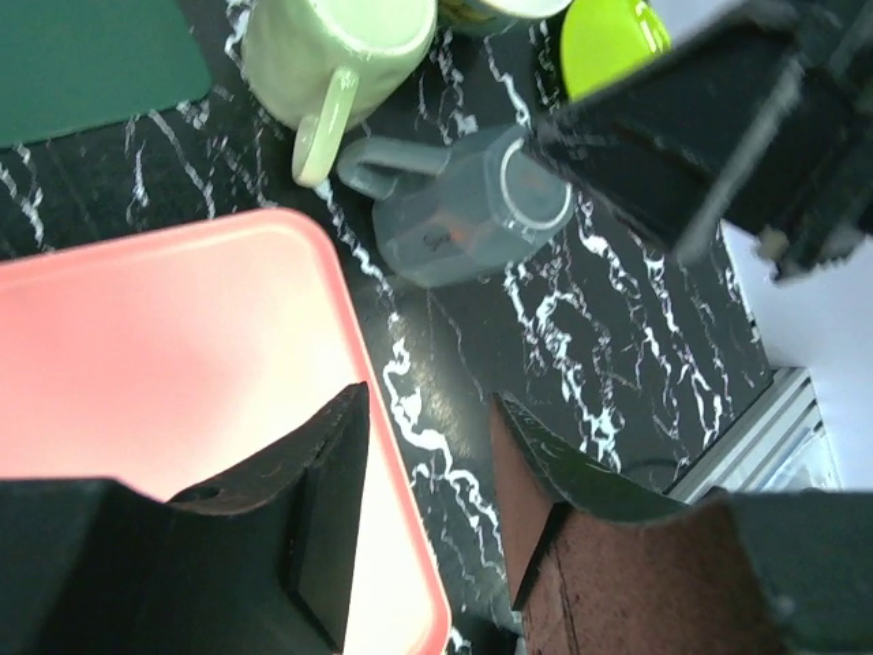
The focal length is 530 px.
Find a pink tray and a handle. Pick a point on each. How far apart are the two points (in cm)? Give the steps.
Pink tray: at (161, 354), depth: about 27.8 cm
Handle: at (319, 133), depth: about 27.2 cm
Difference in the image plane: about 14.2 cm
Depth difference = 27.8 - 27.2 = 0.6 cm
Straight-line distance = sqrt(difference in the image plane^2 + depth difference^2) = sqrt(14.2^2 + 0.6^2) = 14.2 cm
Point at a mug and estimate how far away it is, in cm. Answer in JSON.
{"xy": [322, 60], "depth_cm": 25.5}
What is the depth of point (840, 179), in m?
0.14
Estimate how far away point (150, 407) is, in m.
0.27
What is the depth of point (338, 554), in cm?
9.4
